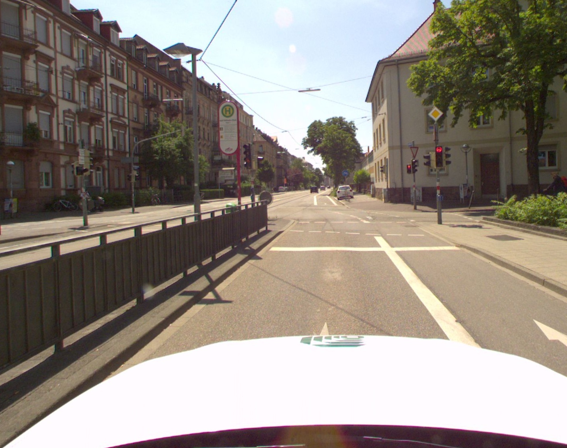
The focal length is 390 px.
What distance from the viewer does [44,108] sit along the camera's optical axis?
31419mm

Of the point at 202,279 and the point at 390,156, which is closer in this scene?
the point at 202,279

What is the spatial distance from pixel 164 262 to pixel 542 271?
19.5 feet

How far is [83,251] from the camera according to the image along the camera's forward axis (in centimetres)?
407

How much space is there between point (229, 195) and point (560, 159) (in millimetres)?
48820

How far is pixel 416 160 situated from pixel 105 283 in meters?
21.2

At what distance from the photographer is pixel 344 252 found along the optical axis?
9.06 meters

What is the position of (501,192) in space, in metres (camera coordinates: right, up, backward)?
(14.64, 2.03, -24.63)

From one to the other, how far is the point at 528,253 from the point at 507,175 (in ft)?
62.8

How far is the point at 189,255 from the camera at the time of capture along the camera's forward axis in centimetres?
675

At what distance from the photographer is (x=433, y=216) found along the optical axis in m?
18.0

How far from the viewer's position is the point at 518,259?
704 centimetres

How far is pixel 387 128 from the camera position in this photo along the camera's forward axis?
27.7 meters

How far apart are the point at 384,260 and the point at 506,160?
20528 mm

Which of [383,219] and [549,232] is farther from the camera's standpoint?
[383,219]

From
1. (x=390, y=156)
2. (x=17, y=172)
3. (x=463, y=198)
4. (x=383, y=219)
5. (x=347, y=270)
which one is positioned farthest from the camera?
(x=17, y=172)

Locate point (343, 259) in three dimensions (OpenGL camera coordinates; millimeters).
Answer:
(1310, -734, -8280)

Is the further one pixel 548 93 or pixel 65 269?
pixel 548 93

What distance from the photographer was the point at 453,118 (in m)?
25.3

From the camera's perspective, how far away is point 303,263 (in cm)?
790

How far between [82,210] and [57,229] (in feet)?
46.2

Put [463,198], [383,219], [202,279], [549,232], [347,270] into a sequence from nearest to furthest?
[202,279] < [347,270] < [549,232] < [383,219] < [463,198]

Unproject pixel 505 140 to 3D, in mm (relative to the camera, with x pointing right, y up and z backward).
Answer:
(14512, 5319, -23577)
